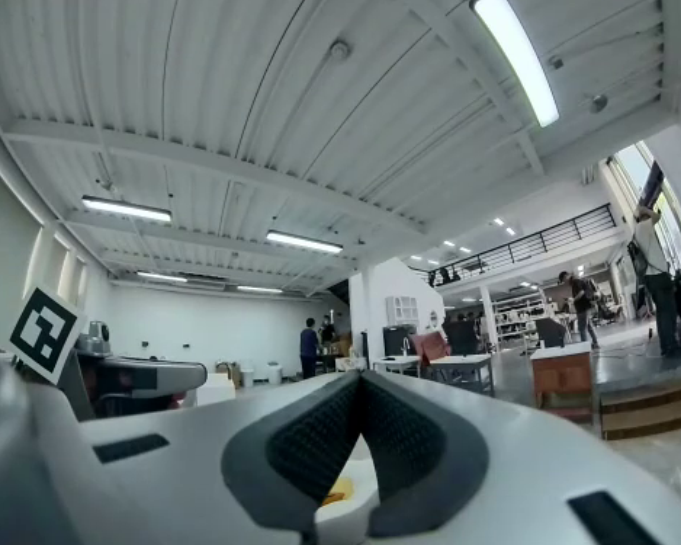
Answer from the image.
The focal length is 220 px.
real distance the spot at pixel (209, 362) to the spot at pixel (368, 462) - 18.6 feet
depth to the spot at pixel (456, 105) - 4.7 feet
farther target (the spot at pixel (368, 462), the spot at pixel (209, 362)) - the spot at pixel (209, 362)
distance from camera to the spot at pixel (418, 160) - 6.9 feet
